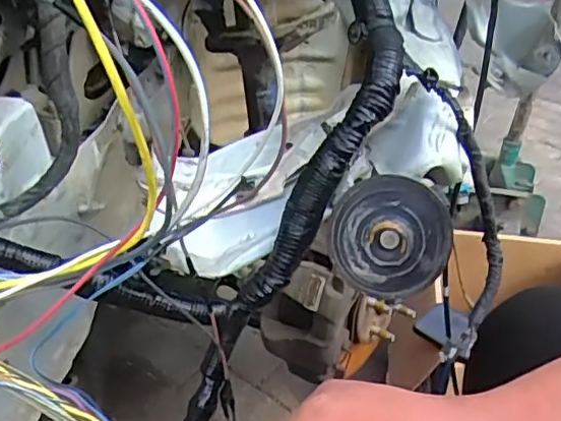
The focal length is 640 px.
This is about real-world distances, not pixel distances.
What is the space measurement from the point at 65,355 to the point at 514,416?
37.1cm

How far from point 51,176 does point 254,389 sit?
811 millimetres

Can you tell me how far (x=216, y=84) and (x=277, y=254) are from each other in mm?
686

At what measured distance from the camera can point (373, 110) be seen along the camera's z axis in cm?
41.4

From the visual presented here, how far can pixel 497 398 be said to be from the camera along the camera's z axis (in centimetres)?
29.3

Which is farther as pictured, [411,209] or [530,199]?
[530,199]

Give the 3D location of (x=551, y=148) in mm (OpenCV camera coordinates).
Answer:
(923, -210, 2138)

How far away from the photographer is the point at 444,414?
10.94 inches

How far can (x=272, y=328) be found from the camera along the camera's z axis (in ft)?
2.570

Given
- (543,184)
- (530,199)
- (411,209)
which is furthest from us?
(543,184)

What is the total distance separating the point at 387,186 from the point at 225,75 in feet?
2.263

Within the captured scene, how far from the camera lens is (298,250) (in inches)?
16.86

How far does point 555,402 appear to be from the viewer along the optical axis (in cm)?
27.7

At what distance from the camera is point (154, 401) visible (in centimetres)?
114.9

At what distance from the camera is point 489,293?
516mm

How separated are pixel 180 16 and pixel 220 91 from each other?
391 mm

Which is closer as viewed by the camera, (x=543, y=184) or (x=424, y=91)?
(x=424, y=91)

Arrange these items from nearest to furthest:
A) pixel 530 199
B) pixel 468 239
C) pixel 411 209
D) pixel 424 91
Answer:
pixel 411 209
pixel 424 91
pixel 468 239
pixel 530 199

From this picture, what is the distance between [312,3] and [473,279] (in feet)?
1.932

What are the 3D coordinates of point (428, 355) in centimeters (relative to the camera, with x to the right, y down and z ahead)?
(21.1, 20.6, 90.2)

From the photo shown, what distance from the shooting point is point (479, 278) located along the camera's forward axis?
45.95 inches

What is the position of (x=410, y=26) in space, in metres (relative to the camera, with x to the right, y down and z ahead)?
(0.100, -0.142, 0.491)

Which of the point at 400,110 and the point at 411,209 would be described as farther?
the point at 400,110
